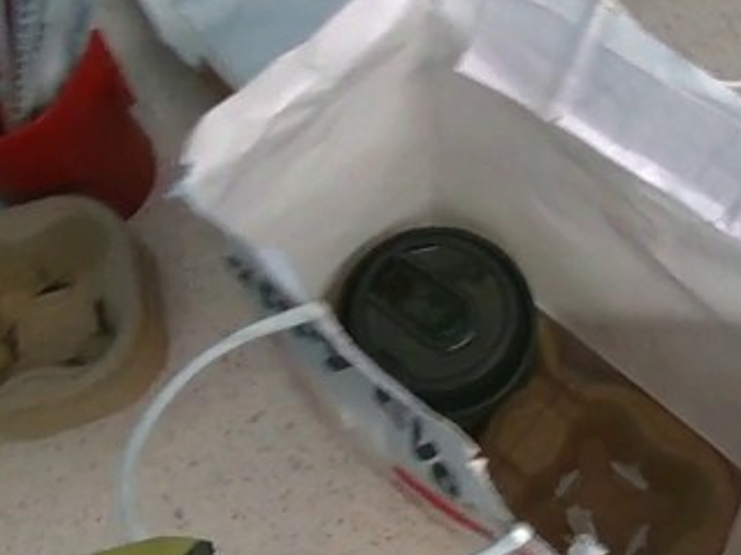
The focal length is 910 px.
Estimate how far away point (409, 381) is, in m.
0.37
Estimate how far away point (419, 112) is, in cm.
37.3
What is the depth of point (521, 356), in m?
0.39
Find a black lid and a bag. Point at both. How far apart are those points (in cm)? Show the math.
Black lid: pixel (435, 303), depth ~ 38.8 cm
Bag: pixel (679, 226), depth ~ 32.5 cm
Gap in the image plane ~ 9.6 cm
Depth gap = 38.8 - 32.5 = 6.3 cm
Total distance = sqrt(gap in the image plane**2 + depth gap**2) = sqrt(9.6**2 + 6.3**2) = 11.5 cm
